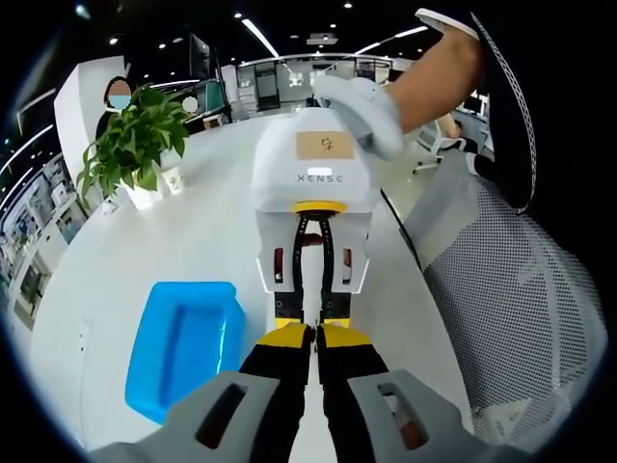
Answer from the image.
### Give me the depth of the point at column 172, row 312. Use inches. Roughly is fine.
8

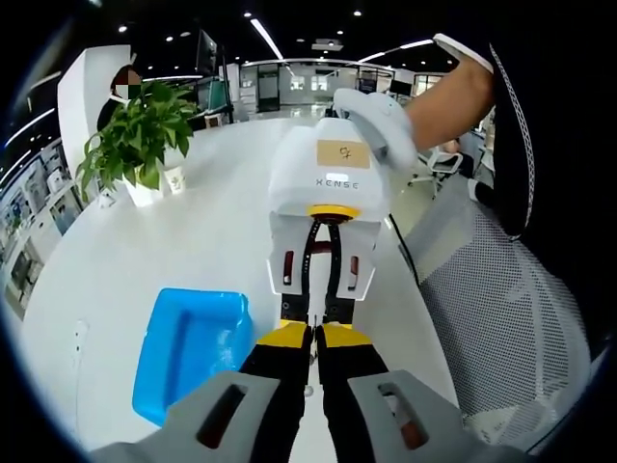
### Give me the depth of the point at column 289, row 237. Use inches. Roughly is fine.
6

